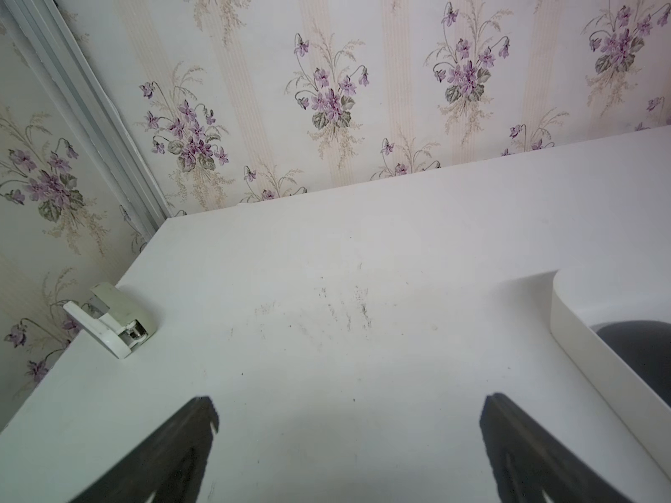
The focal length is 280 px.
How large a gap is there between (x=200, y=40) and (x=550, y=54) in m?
0.50

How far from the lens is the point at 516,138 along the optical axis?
0.47 m

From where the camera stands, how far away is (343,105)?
433 mm

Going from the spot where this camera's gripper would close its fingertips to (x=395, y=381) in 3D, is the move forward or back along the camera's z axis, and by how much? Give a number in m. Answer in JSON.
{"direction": "forward", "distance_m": 0.107}

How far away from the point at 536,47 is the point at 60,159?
0.66 metres

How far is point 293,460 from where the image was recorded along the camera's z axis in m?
0.18

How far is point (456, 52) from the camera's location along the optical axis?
15.72 inches

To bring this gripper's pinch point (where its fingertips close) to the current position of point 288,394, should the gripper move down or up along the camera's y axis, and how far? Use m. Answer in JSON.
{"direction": "down", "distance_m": 0.050}

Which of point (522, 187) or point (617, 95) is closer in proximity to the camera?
point (522, 187)

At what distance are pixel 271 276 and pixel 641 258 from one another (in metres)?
0.34

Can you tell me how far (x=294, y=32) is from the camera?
382 mm

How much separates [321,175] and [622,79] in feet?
1.65

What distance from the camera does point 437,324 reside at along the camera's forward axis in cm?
23.2

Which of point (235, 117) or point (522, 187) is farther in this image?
point (235, 117)

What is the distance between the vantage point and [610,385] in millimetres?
153

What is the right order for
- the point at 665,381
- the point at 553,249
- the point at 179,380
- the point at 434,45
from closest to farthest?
the point at 665,381 → the point at 179,380 → the point at 553,249 → the point at 434,45

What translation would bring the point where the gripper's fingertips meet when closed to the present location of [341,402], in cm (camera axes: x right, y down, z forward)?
(-0.1, 5.0, 10.5)

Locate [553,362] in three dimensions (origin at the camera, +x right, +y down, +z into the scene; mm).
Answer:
(152, 72, 188)

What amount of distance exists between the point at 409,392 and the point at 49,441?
27.1 centimetres

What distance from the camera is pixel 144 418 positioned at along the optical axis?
8.75 inches

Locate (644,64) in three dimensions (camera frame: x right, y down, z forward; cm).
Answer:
(48.2, -27.2, 40.9)

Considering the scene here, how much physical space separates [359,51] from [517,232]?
312 mm

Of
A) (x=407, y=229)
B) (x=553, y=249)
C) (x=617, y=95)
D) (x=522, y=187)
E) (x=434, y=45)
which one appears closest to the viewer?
(x=553, y=249)

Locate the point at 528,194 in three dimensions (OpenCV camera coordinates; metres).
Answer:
(0.250, -0.069, 0.351)

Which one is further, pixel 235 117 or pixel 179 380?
pixel 235 117

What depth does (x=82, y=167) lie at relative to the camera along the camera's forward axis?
396 mm

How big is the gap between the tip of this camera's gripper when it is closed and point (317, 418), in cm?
11.6
